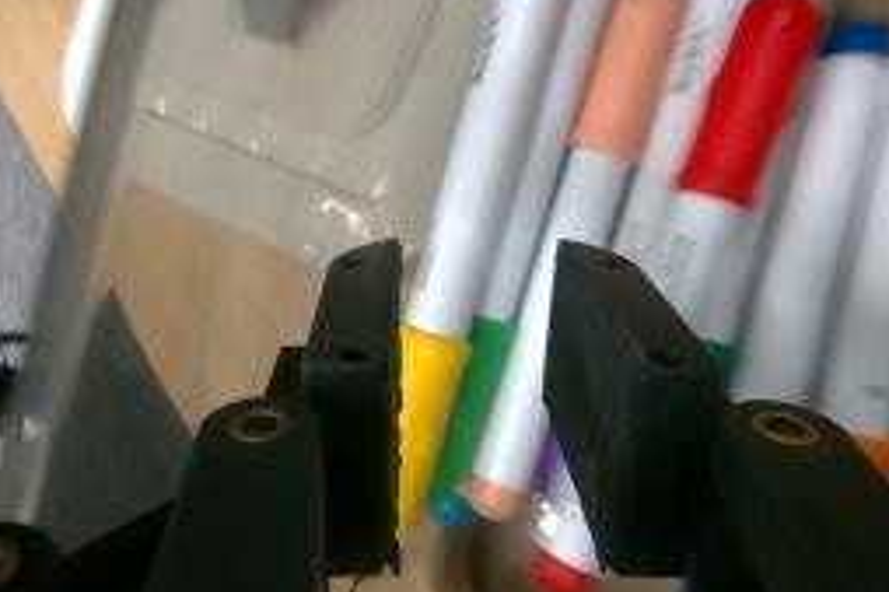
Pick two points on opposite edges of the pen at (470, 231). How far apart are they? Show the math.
Real size ≈ 1.5 cm
Endpoints: (433, 221), (494, 238)
Size in the image = sqrt((494 - 433)^2 + (238 - 221)^2) = 63 px
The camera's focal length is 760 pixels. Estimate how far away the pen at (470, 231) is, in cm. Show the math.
Distance from the camera = focal length * real size / size in the image = 760 * 1.5 / 63 = 18.1 cm
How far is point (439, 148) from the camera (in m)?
0.212
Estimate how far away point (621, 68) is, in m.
0.173
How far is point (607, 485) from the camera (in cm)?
8.1
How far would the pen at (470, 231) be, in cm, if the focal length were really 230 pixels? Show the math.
Distance from the camera = focal length * real size / size in the image = 230 * 1.5 / 63 = 5.5 cm
